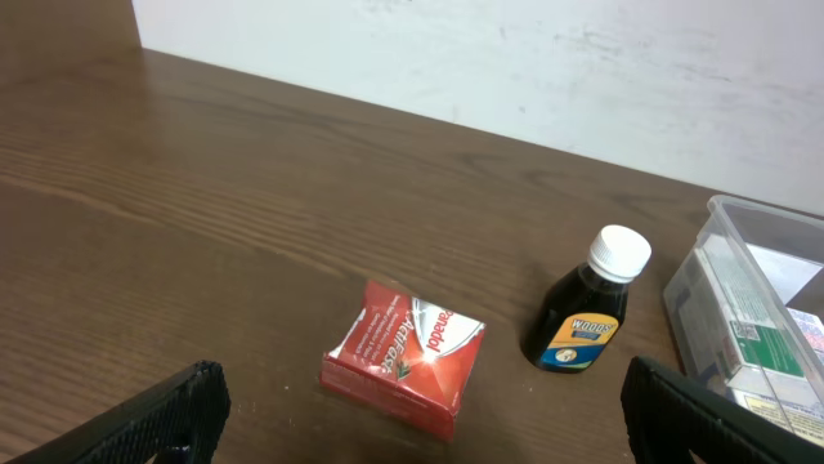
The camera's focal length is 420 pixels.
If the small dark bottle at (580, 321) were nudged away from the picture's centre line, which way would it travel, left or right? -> Right.
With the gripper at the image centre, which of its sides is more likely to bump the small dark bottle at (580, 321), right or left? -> Right.
